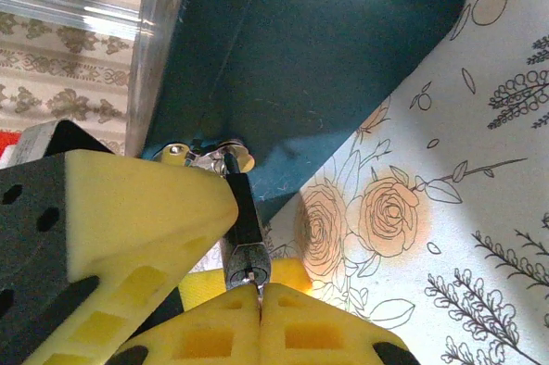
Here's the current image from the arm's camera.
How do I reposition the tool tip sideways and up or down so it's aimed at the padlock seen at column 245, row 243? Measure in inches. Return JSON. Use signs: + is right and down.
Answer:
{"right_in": -0.1, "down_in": -0.4}
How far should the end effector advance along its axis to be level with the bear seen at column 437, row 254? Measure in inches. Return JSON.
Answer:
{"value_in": null}
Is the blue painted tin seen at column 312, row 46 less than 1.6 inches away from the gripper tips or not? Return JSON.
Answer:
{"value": false}
